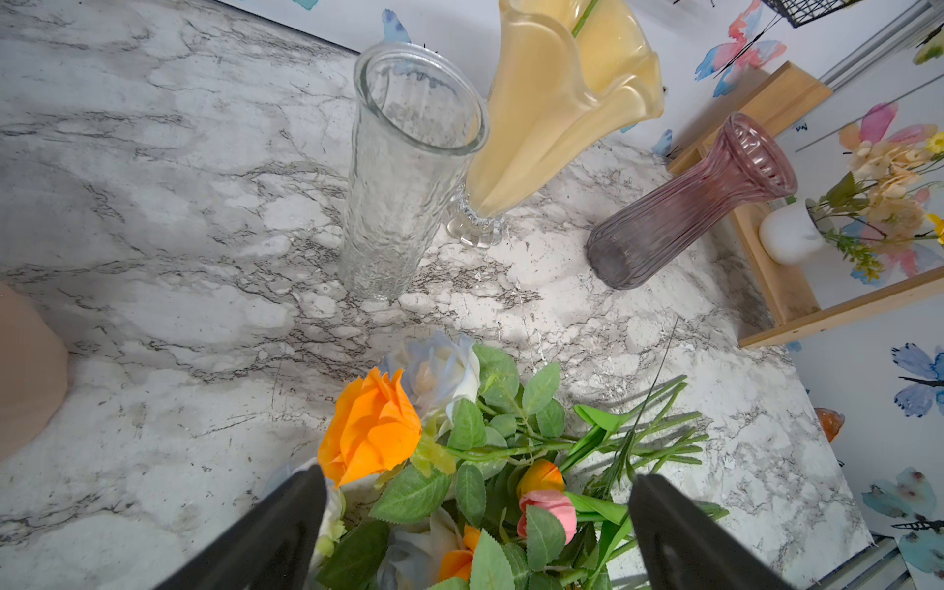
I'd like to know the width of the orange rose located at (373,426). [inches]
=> 2.1 inches.
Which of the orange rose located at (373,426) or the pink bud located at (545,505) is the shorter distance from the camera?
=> The orange rose.
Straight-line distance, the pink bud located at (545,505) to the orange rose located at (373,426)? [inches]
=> 5.4 inches.
